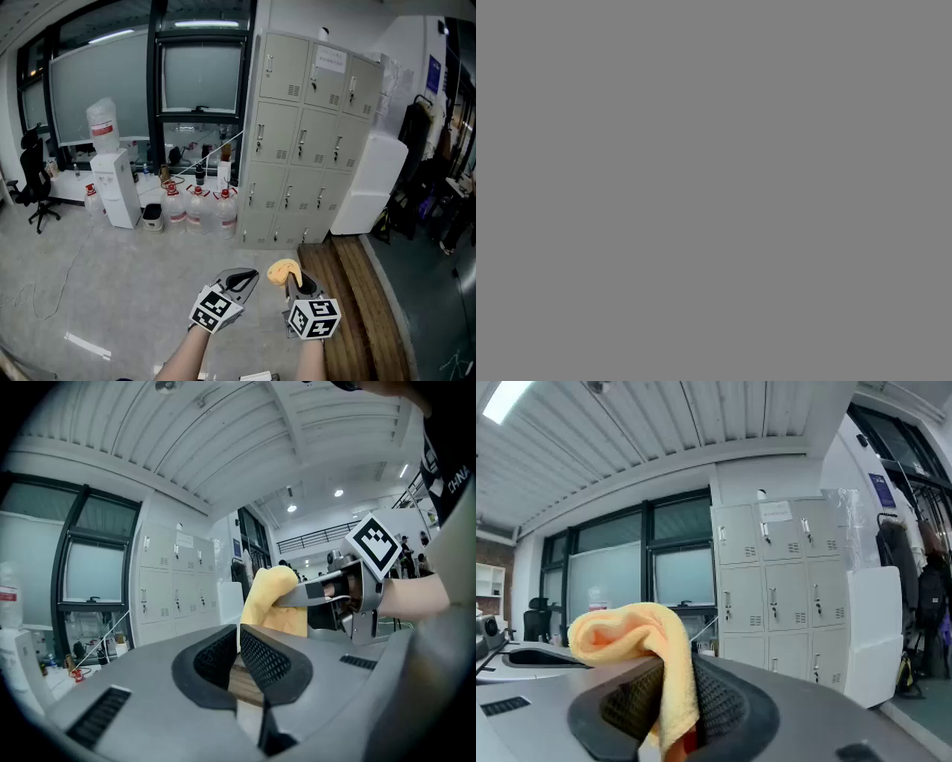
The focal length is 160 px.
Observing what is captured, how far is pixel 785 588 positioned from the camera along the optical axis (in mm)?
1067

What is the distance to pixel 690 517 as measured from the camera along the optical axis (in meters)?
2.156

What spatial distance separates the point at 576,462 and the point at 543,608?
218.3 centimetres

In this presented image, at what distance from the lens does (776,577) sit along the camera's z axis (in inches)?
42.62

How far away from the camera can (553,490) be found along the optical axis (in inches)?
63.17

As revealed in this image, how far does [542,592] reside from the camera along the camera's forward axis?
2155mm

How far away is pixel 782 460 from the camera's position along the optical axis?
68.20 inches

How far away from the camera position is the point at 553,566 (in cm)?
216.5

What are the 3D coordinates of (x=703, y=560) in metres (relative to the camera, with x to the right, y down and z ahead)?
(-0.120, -0.136, 1.969)

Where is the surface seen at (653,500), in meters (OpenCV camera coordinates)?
(-0.848, -1.060, 2.146)

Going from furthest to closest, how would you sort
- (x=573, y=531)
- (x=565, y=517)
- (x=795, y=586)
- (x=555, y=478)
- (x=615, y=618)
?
(x=573, y=531) → (x=565, y=517) → (x=555, y=478) → (x=795, y=586) → (x=615, y=618)

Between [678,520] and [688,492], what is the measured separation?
43.0 centimetres

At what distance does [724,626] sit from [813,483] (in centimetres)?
182.4

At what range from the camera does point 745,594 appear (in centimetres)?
108.6

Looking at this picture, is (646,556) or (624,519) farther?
(624,519)

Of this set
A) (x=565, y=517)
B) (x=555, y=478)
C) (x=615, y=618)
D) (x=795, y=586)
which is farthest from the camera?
(x=565, y=517)

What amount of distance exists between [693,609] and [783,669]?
1.129 meters

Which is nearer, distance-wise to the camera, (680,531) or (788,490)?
(788,490)

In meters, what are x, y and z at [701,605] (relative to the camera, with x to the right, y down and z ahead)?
(-0.136, 0.394, 1.874)

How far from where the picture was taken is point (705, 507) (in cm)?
216.0

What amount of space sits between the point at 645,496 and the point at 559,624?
2852 millimetres

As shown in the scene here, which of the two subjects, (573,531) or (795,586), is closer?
(795,586)

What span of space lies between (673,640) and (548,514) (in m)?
3.702
